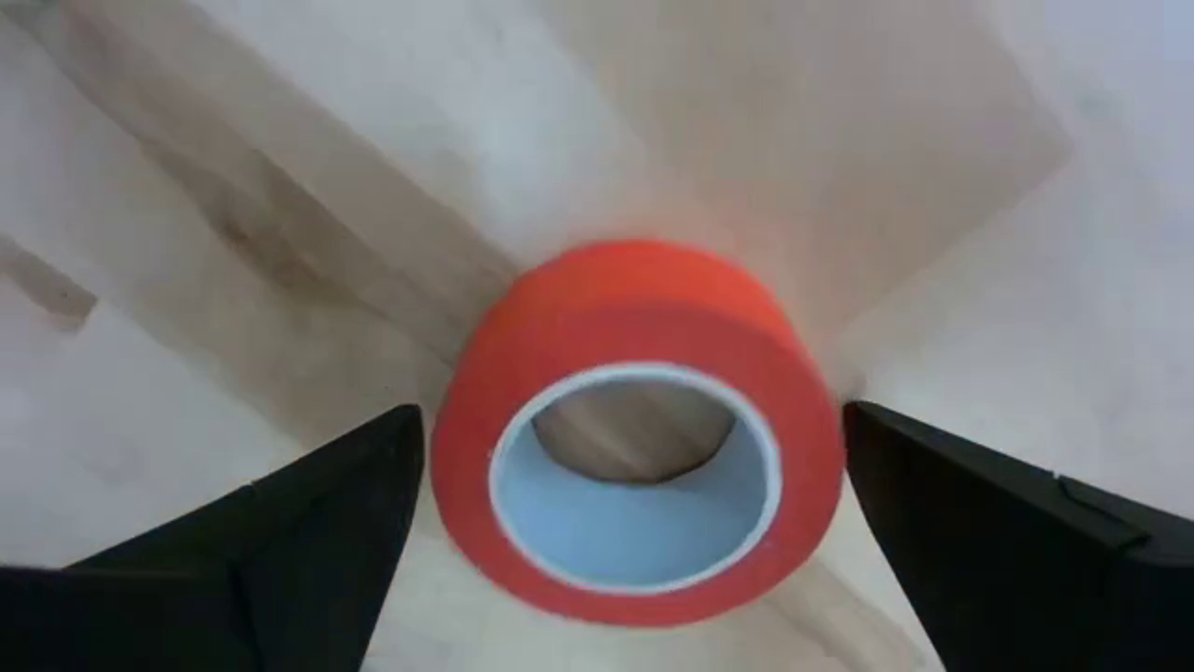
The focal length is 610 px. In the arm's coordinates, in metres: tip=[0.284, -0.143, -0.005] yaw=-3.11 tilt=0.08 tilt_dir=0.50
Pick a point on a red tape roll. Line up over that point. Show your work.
Red tape roll: at (631, 434)
Spot straight below the gripper: (652, 415)
Offset right in the picture ~ -0.004 m
Offset up in the picture ~ -0.005 m
Picture right, in the arm's axes = (cos(yaw), sin(yaw)) = (cos(-3.11), sin(-3.11)) = (-1.000, -0.032)
Picture up, in the arm's axes = (-sin(yaw), cos(yaw)) = (0.032, -1.000)
Move = offset right * picture right + offset up * picture up = -0.004 * (-1.000, -0.032) + (-0.005) * (0.032, -1.000) = (0.004, 0.005) m
New position = tip + move = (0.284, -0.143) + (0.004, 0.005) = (0.288, -0.138) m
Distance to move = sqrt(0.004**2 + 0.005**2) = 0.006 m
Lined up to begin with (within 0.02 m)? 0.006 < 0.02, so yes
